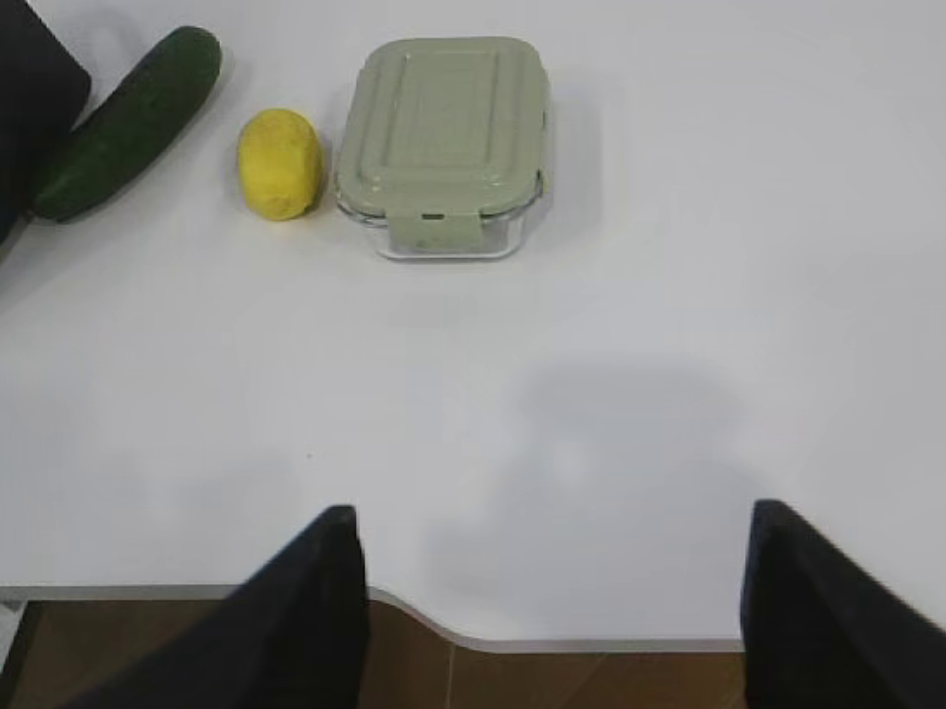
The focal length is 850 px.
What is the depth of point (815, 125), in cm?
50.8
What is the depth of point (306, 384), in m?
0.418
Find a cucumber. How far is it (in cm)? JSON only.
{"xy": [127, 123], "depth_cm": 49.8}
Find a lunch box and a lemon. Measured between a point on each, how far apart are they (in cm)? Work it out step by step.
Lunch box: pixel (443, 140), depth ≈ 43.3 cm
Lemon: pixel (279, 165), depth ≈ 46.4 cm
Offset in the image plane ≈ 9.3 cm
Depth offset = 46.4 − 43.3 = 3.1 cm
Straight-line distance = √(offset in the image plane² + depth offset²) = √(9.3² + 3.1²) = 9.8 cm
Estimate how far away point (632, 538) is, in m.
0.363
